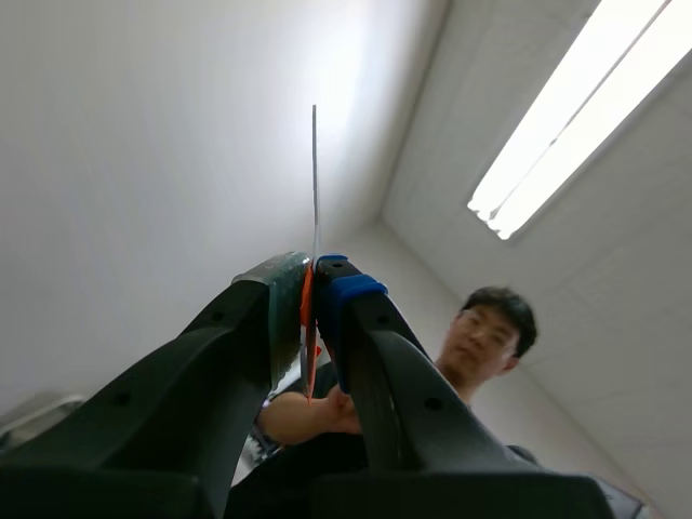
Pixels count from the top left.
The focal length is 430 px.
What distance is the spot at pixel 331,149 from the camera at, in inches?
68.5in
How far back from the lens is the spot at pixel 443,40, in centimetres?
158.1cm
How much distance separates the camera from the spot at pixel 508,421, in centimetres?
236.4cm
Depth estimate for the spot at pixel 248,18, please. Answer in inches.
40.8in
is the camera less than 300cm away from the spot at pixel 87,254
Yes
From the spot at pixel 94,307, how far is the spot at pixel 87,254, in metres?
0.313m
